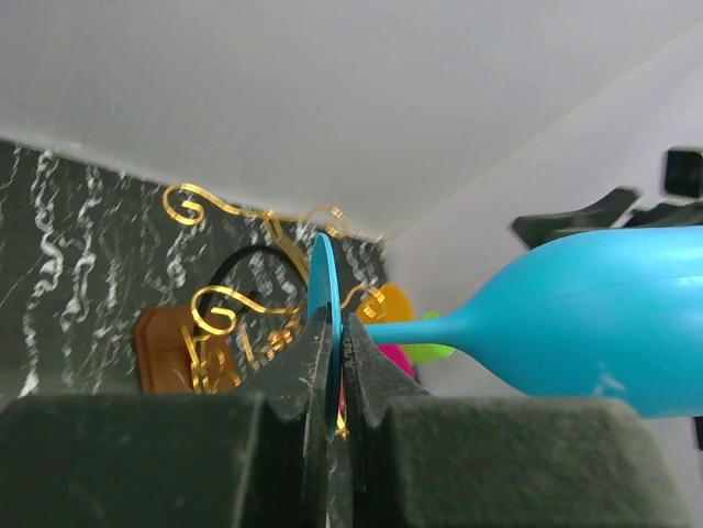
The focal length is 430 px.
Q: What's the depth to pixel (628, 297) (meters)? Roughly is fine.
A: Pixel (628, 297) sits about 0.15 meters away.
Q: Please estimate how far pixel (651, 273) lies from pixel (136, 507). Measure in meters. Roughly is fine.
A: It's about 0.17 meters.
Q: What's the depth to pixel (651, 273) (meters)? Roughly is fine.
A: The depth is 0.15 meters.
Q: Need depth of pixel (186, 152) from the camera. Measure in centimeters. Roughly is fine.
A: I'd say 74 centimeters.
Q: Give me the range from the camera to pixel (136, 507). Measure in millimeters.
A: 29 millimeters or so.
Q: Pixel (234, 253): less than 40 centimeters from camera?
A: Nope.
